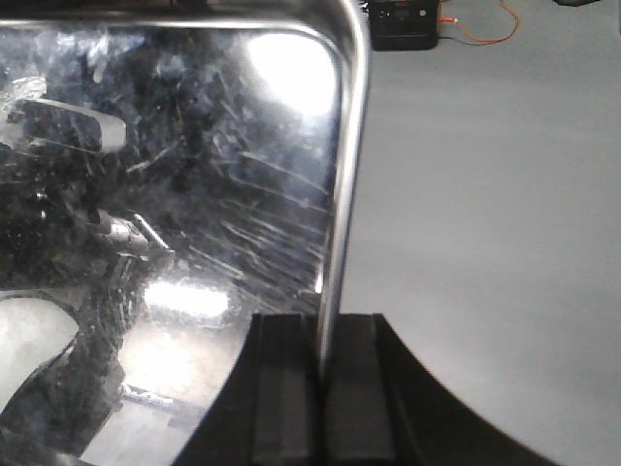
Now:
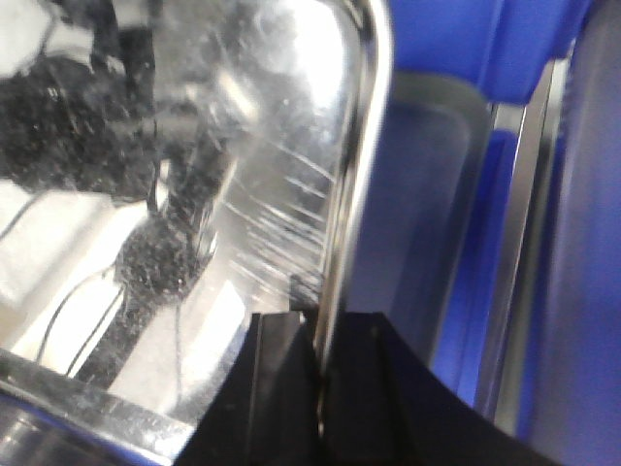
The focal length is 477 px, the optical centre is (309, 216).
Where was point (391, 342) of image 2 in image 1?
on the gripper
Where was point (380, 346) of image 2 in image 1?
on the gripper
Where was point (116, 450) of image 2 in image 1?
out of view
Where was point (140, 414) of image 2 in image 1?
[149, 453]
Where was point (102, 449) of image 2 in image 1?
out of view
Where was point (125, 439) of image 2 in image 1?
out of view
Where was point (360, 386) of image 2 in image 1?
on the gripper
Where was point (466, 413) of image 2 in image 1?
on the gripper
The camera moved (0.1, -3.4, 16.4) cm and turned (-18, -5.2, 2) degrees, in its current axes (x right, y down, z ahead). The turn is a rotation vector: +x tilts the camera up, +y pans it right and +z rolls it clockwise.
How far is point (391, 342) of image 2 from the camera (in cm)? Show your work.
Match in image 1: it moves with the camera, so can't triangulate
Estimated depth ≈ 10.2 cm
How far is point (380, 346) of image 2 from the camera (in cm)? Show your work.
Match in image 1: it moves with the camera, so can't triangulate
Estimated depth ≈ 10.1 cm
